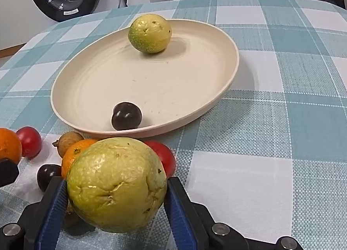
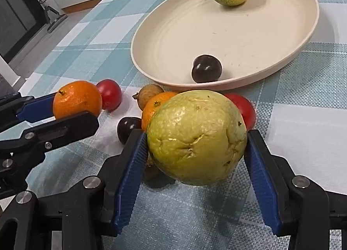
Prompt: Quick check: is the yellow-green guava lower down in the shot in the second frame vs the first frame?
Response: no

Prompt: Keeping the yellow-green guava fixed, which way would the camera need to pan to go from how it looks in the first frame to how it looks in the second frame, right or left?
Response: left

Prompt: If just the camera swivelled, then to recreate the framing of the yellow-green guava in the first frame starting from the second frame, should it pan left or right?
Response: right

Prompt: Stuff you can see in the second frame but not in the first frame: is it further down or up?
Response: down

